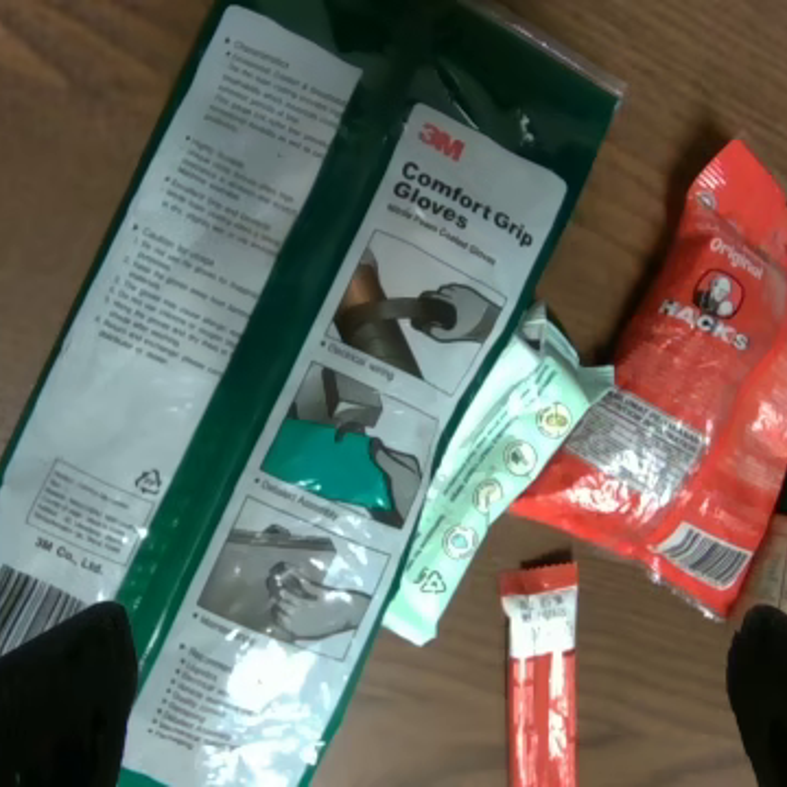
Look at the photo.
In the gripper's forward direction, the gap from the tips to the green-and-white packet at x=536, y=394 measures sixteen centimetres.
In the left-right direction, the green-and-white packet at x=536, y=394 is displaced from the claw by four centimetres to the right.
The forward distance from the fingertips along the gripper's axis to the red packet at x=536, y=589 is fifteen centimetres.
The left/right displacement of the red packet at x=536, y=589 relative to the tool tip is four centimetres to the right.
